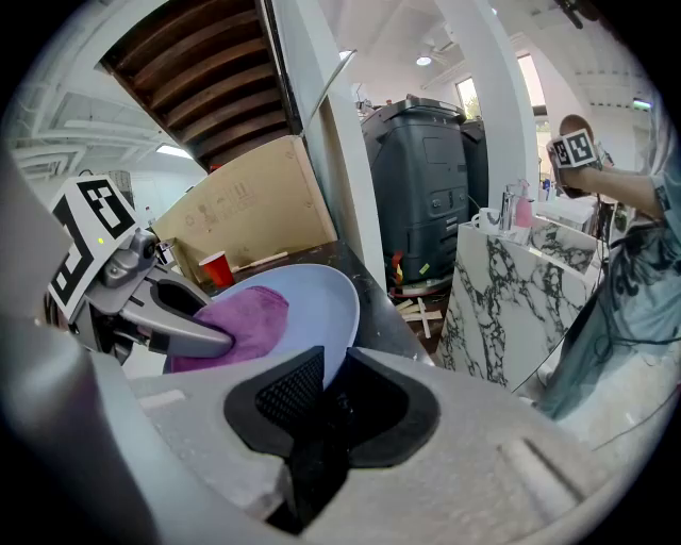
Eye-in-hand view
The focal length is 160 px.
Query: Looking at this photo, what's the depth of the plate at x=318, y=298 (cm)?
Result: 21 centimeters.
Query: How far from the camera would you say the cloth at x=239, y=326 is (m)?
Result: 0.14 meters.
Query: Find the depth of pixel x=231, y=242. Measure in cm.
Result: 40 centimeters.
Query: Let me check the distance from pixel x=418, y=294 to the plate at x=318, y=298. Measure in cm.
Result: 82 centimeters.
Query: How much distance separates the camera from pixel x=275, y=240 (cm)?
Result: 43 centimeters.
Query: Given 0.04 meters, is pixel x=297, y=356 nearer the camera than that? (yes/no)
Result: No.
